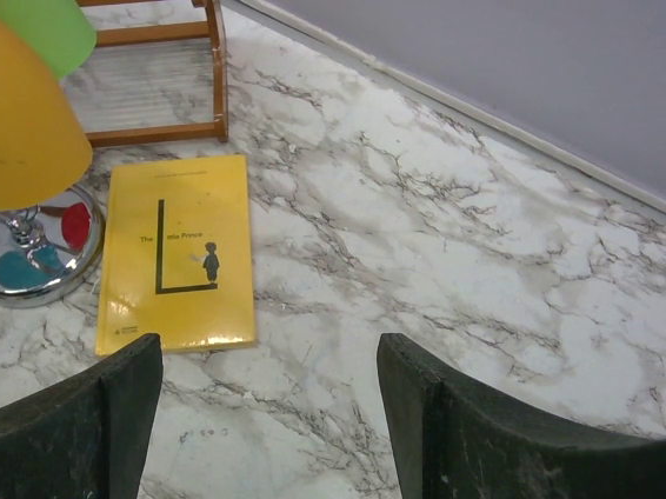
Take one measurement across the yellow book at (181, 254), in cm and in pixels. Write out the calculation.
True span ≈ 14.7 cm
Endpoints: (103, 259), (250, 251)
Span in the image = √((250 - 103)² + (259 - 251)²) = 147 px
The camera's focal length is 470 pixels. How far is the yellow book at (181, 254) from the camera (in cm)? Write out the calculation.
Distance from the camera = focal length × true span / span in the image = 470 × 14.7 / 147 = 47.0 cm
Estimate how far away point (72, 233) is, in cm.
46.8
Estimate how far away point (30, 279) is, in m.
0.450
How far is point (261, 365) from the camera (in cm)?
42.8
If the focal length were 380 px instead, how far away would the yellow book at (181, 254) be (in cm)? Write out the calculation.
Distance from the camera = focal length × true span / span in the image = 380 × 14.7 / 147 = 38.0 cm
